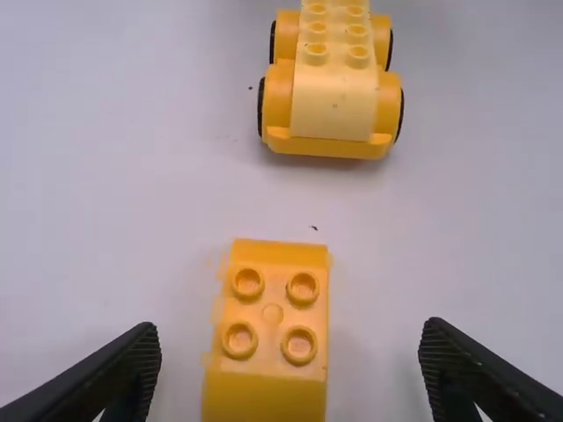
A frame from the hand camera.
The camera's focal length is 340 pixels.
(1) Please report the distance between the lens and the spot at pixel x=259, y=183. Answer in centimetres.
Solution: 14.9cm
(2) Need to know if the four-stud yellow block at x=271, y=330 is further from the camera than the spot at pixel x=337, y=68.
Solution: no
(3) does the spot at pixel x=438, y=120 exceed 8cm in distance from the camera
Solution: yes
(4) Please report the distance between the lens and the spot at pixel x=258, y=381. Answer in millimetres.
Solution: 85mm
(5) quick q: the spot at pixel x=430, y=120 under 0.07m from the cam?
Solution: no
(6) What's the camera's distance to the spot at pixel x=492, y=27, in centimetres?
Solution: 22.7cm
